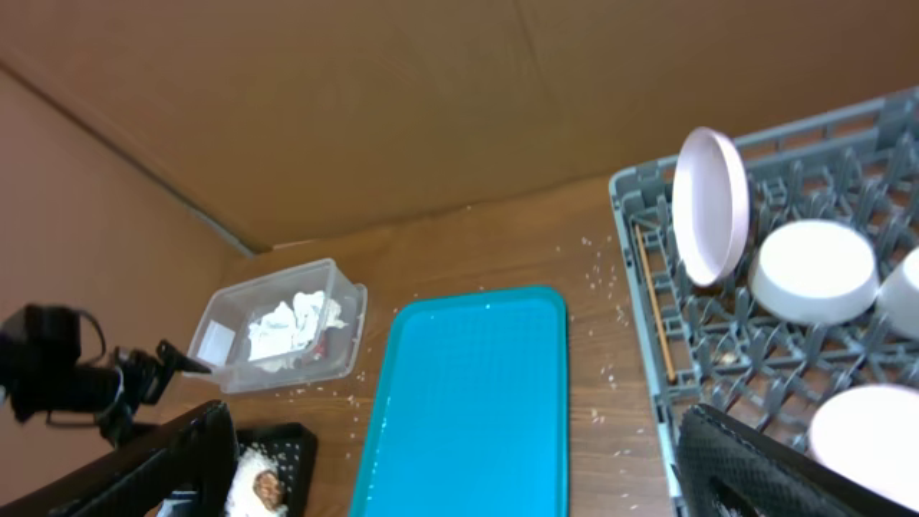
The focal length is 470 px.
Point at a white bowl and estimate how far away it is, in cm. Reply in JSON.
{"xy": [814, 272], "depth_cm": 47.7}
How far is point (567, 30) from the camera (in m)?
0.599
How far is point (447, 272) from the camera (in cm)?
84.0
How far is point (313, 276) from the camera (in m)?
0.871
